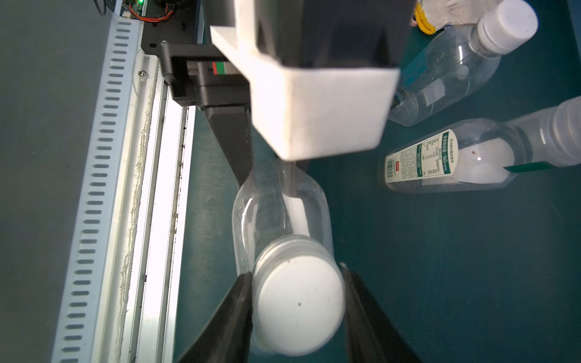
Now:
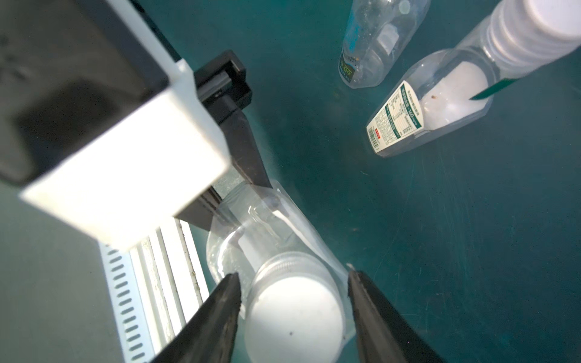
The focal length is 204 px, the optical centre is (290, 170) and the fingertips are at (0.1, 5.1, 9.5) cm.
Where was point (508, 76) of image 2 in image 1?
[550, 161]
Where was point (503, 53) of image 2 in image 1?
[558, 141]
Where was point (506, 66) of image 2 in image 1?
[553, 152]
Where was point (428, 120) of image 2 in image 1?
[459, 170]
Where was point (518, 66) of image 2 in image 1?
[564, 156]
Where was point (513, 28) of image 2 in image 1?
[575, 124]
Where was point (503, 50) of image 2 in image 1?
[559, 138]
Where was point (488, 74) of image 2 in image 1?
[517, 156]
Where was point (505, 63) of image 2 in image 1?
[553, 150]
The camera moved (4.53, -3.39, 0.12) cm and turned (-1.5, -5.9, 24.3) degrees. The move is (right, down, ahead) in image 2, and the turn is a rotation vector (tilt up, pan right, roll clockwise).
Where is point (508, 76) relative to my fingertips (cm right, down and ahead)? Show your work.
Match in image 1: (550, 161)
Lens distortion: small
Corrected for the turn = (550, 161) rotated by (1.5, 5.9, -24.3) degrees = (582, 26)
Disparity in x = 582 - 508 = 74 px
Pixels from centre = 582 - 290 = 292 px
Depth = (focal length * move right - pixels from centre * move ahead) / disparity = (204 * 4.53 - 292 * 0.12) / 74 = (924.12 - 35.04) / 74 = 889.08 / 74 = 12.0 cm
Right of the camera: about 12.9 cm
Down from the camera: about -5.1 cm
From the fingertips = (right, down, depth) - fingertips = (12.9, -5.1, 12.0) - (0.1, 5.1, 9.5) = (12.8, -10.2, 2.5) cm
Between the fingers? no
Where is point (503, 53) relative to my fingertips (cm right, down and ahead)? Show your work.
Match in image 1: (558, 141)
Lens distortion: small
Corrected for the turn = (558, 141) rotated by (1.5, 5.9, -24.3) degrees = (582, 0)
Disparity in x = 582 - 503 = 79 px
Pixels from centre = 582 - 290 = 292 px
Depth = (focal length * move right - pixels from centre * move ahead) / disparity = (204 * 4.53 - 292 * 0.12) / 79 = (924.12 - 35.04) / 79 = 889.08 / 79 = 11.3 cm
Right of the camera: about 11.9 cm
Down from the camera: about -6.0 cm
From the fingertips = (right, down, depth) - fingertips = (11.9, -6.0, 11.3) - (0.1, 5.1, 9.5) = (11.8, -11.1, 1.8) cm
Between the fingers? no
